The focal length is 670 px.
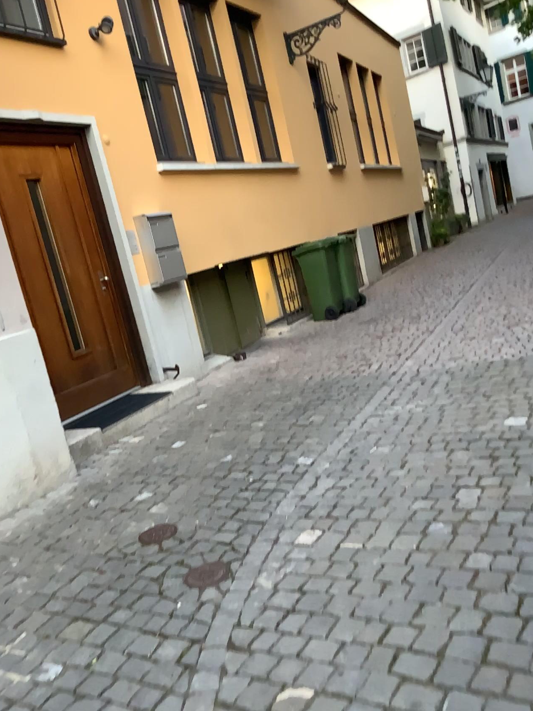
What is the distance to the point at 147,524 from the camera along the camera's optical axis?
336 centimetres

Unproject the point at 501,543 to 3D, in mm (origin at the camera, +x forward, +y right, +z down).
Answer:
(2462, 852, 681)

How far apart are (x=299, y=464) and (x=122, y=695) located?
6.17ft

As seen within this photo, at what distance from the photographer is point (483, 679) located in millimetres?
1836

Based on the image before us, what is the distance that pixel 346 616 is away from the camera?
2265mm

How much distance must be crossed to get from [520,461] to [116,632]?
1.90 metres

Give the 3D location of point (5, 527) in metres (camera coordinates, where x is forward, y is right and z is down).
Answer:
(3.61, -1.41, 0.93)

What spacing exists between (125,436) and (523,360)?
9.51 feet

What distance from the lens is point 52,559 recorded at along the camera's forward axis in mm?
3144

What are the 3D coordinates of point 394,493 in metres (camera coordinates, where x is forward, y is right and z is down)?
(3.14, 0.59, 0.64)

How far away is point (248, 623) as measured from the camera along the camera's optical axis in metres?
2.37

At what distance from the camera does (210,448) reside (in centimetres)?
440

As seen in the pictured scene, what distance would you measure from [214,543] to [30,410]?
1638 millimetres

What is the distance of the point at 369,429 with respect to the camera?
13.6ft

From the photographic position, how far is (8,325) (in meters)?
3.95

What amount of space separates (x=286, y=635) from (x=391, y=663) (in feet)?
1.30

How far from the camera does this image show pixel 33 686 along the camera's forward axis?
2.25 meters

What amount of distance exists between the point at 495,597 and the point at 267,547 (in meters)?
1.04
